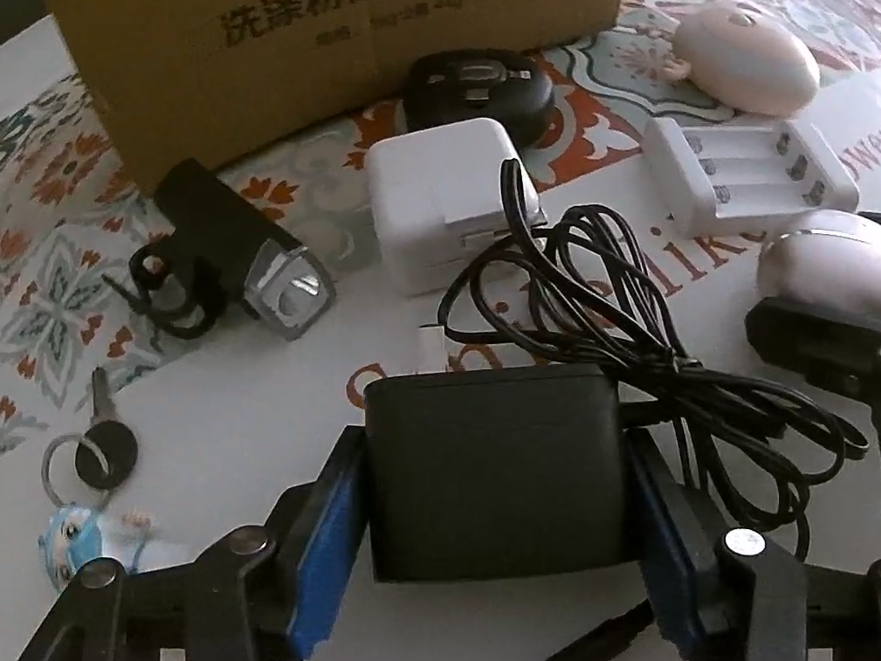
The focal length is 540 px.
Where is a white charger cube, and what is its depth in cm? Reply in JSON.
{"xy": [436, 181], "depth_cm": 14.2}
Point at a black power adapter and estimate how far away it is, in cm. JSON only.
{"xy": [493, 468], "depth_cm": 9.7}
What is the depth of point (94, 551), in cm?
8.7
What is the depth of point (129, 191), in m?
0.187
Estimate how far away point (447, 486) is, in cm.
9.5
